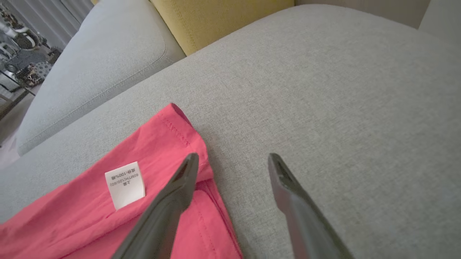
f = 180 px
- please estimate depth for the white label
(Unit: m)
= 0.145
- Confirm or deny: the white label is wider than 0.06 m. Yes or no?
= No.
